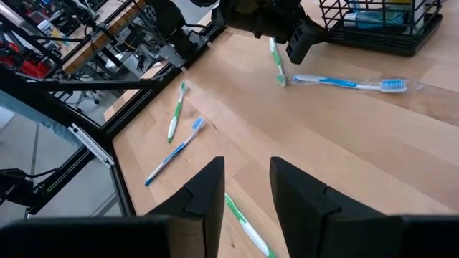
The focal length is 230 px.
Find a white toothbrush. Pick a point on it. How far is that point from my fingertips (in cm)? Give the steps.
Where the fingertips would meet: at (250, 166), depth ≈ 10.9 cm
White toothbrush: at (392, 85), depth ≈ 32.6 cm
Ahead = object depth - fingertip depth = 32.6 - 10.9 = 21.7 cm
Right of the fingertips ≈ 22.2 cm
Down from the fingertips ≈ -7.7 cm
Distance = sqrt(ahead^2 + right^2 + down^2) = sqrt(21.7^2 + 22.2^2 + (-7.7)^2) = 32.0 cm
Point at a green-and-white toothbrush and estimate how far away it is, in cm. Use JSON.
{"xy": [174, 121], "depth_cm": 55.9}
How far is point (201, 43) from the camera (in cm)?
68.9
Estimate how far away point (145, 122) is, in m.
0.633
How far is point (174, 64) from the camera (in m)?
0.686
